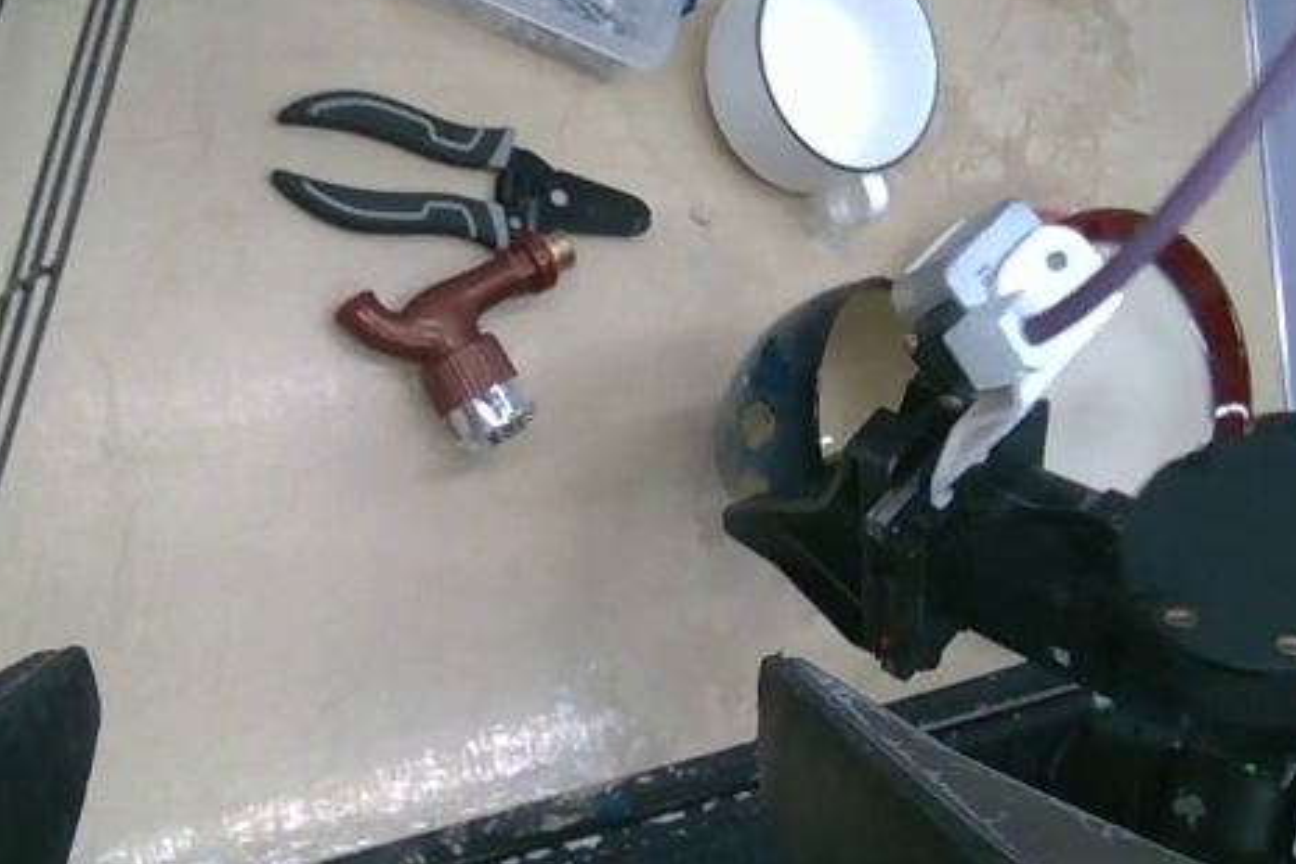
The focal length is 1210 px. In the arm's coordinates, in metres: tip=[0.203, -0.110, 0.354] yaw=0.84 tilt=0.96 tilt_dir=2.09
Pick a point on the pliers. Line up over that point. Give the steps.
Pliers: pixel (542, 202)
Spot straight below the gripper: (87, 576)
Error right in the picture ≈ 0.188 m
Error up in the picture ≈ 0.166 m
Picture right, in the arm's axes = (cos(yaw), sin(yaw)) = (cos(0.84), sin(0.84)) = (0.667, 0.745)
Picture up, in the arm's axes = (-sin(yaw), cos(yaw)) = (-0.745, 0.667)
Move = error right × picture right + error up × picture up = 0.188 × (0.667, 0.745) + 0.166 × (-0.745, 0.667) = (0.002, 0.251) m
Goal = tip + move = (0.203, -0.110) + (0.002, 0.251) = (0.205, 0.141) m
Distance to move = √(0.002² + 0.251²) = 0.251 m
Lined up before the move (within 0.02 m)? 0.251 ≥ 0.02, so no
